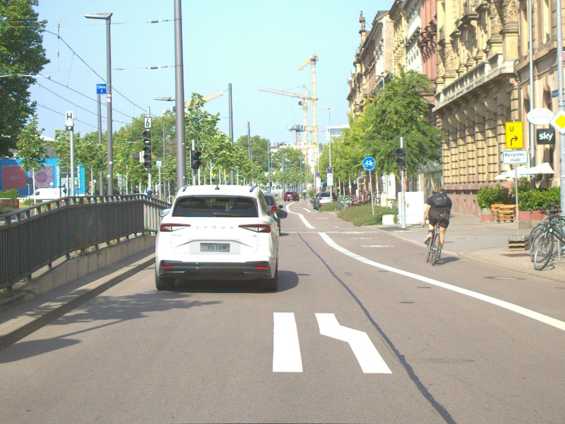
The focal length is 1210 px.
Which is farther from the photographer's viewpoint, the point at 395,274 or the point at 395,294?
the point at 395,274

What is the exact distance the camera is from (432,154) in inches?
2224

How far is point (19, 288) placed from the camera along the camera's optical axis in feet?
47.4

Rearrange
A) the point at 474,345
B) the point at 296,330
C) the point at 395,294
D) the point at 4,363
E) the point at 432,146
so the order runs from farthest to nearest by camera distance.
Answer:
the point at 432,146 → the point at 395,294 → the point at 296,330 → the point at 474,345 → the point at 4,363

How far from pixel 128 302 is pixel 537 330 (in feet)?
18.0

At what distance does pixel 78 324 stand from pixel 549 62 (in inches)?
1399

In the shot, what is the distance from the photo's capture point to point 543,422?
8.17 meters

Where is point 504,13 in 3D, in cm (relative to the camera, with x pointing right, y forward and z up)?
(989, 5419, 880)

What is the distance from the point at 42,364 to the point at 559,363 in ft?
15.1

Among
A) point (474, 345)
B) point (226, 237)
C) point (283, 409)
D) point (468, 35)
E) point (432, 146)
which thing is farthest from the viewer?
point (468, 35)

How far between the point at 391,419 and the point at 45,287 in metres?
8.00

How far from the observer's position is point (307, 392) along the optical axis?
30.5 feet

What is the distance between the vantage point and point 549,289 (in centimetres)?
1948

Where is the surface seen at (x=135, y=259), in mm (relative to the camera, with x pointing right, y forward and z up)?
(-2882, 23654, -926)

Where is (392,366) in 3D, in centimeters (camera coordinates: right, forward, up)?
(97, 1068, -135)

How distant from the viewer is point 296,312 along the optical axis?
49.8 feet

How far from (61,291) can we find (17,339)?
4.87 m

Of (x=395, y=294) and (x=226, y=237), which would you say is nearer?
(x=226, y=237)

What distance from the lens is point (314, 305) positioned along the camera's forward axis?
53.4 feet

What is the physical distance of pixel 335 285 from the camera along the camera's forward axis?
19705 millimetres

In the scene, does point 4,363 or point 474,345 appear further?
point 474,345

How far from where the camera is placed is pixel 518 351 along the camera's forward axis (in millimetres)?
11896

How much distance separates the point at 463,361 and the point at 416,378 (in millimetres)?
1235
